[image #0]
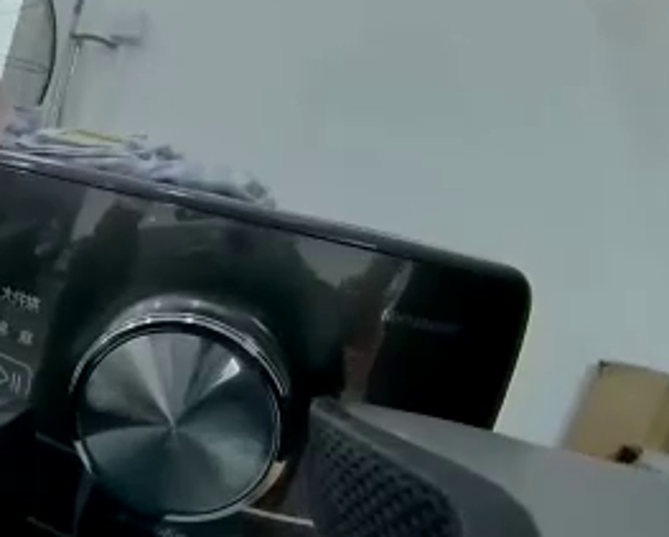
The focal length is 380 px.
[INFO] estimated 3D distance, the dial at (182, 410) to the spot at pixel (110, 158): 7.7 in.
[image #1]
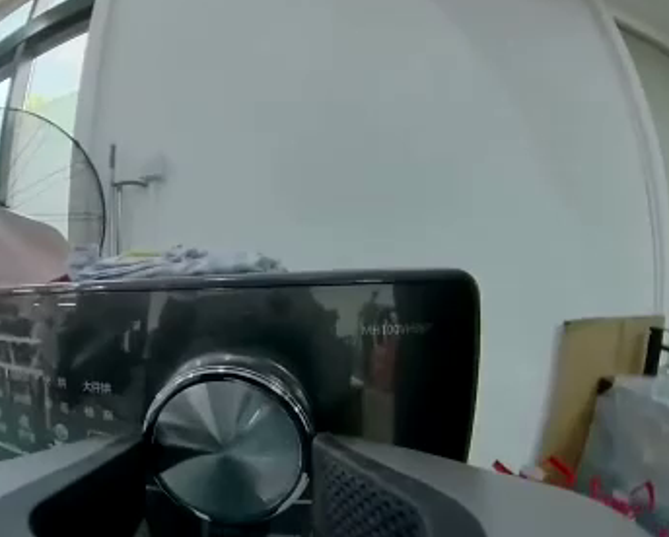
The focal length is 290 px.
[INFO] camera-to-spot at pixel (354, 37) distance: 35.2 in.
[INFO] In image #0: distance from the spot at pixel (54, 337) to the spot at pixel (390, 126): 33.7 in.
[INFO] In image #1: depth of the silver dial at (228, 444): 3.3 in.
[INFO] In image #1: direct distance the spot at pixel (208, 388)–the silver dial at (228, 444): 0.8 in.
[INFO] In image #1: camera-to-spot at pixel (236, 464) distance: 3.2 in.
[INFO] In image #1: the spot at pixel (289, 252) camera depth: 33.7 in.
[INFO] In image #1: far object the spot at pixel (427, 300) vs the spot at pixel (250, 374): The spot at pixel (427, 300).
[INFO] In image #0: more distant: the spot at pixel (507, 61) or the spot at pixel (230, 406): The spot at pixel (507, 61).
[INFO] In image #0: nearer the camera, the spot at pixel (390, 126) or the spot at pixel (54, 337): The spot at pixel (54, 337).
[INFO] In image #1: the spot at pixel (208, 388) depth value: 3.3 in.
